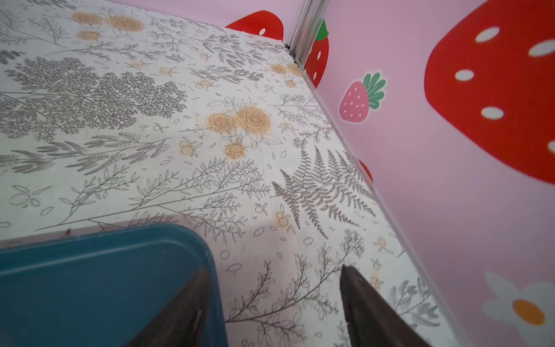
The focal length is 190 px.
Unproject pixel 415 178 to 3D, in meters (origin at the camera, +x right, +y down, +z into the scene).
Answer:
(0.183, 0.010, 0.251)

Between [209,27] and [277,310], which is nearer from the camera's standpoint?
[277,310]

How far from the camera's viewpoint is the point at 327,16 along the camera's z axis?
37.7 cm

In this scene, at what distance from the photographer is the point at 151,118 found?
0.637 feet

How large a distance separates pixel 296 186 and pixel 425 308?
153 mm

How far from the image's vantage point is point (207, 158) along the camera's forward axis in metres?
0.19

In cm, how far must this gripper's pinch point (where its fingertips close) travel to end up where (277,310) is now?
5.9

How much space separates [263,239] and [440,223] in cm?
21.5

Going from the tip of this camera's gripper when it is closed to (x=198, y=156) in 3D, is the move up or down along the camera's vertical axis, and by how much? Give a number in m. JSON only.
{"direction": "up", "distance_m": 0.063}

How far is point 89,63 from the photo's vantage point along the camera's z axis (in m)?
0.21

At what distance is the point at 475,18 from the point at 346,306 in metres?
0.29

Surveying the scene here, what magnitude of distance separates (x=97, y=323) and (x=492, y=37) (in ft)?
1.22

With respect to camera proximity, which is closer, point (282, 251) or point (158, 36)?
point (282, 251)

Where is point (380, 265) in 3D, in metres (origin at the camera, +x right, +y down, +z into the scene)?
(0.101, 0.084, 0.184)

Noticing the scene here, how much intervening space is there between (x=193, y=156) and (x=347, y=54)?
31.9 cm

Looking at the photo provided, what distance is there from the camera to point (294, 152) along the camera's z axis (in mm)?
233

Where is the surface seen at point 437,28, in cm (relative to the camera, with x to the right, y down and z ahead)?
(19.1, -15.4, 22.6)

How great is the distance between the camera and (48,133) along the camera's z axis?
0.506 feet

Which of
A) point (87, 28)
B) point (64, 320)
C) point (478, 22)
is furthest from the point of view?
point (87, 28)

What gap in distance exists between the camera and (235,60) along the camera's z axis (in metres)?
0.31

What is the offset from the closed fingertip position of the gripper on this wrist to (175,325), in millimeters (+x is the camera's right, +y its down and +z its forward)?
(-35, 0, -28)

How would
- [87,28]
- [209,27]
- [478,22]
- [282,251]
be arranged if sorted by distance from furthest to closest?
[209,27], [87,28], [478,22], [282,251]

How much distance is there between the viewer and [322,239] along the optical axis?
179 millimetres

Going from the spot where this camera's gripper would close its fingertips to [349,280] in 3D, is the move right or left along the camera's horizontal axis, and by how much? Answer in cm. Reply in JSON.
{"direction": "right", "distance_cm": 3.4}

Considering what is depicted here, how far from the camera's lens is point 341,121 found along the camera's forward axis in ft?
1.17

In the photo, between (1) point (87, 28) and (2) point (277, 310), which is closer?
(2) point (277, 310)

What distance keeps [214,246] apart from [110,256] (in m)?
0.06
